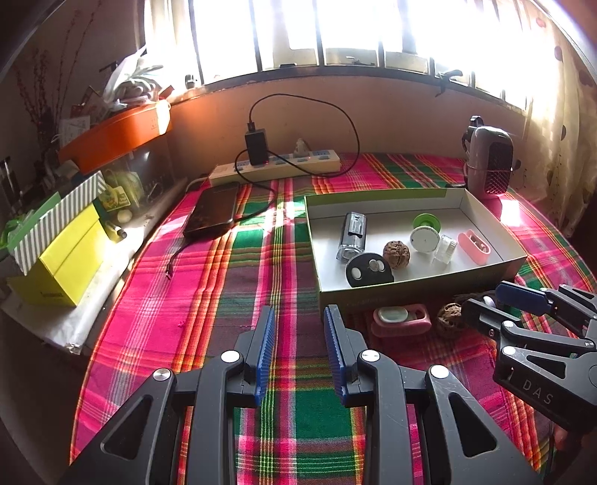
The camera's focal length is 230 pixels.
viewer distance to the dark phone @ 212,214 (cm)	31.1
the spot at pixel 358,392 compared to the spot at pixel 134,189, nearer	spot at pixel 358,392
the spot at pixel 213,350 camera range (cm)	17.0
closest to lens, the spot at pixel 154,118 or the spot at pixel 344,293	spot at pixel 344,293
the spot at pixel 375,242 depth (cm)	24.7
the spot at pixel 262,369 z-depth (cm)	7.4
